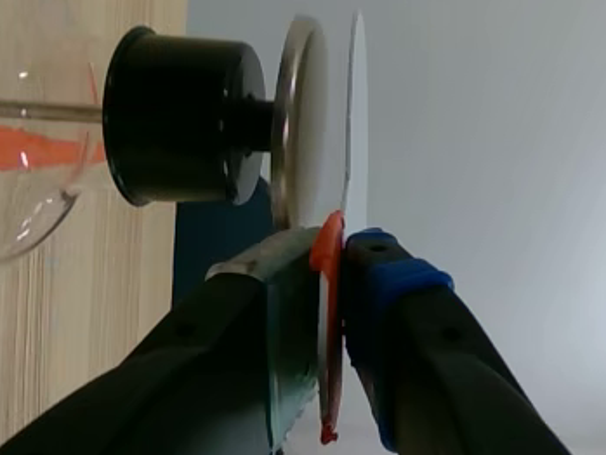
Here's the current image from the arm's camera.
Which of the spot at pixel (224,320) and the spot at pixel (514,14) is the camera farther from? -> spot at pixel (514,14)
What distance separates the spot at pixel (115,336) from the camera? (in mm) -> 449
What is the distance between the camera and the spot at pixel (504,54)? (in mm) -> 1175
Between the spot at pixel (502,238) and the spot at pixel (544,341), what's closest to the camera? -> spot at pixel (502,238)
